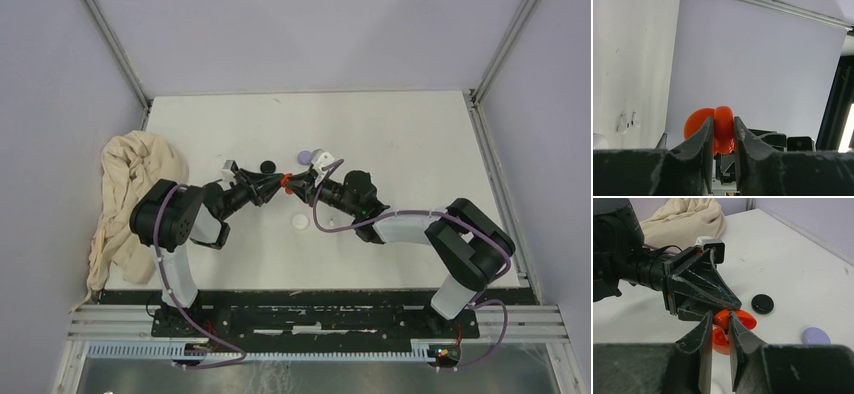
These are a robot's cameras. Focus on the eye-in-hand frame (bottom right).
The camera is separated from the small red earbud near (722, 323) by 14.7 centimeters.
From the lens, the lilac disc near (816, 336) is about 29.3 centimeters away.
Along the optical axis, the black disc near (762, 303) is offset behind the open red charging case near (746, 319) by 17.9 centimeters.
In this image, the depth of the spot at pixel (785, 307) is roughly 35.8 centimeters.
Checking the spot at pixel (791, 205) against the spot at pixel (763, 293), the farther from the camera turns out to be the spot at pixel (791, 205).
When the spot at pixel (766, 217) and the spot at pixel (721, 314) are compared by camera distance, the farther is the spot at pixel (766, 217).
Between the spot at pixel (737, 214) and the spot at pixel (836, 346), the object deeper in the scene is the spot at pixel (737, 214).
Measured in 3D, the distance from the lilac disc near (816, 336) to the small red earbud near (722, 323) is 23.2 centimeters.
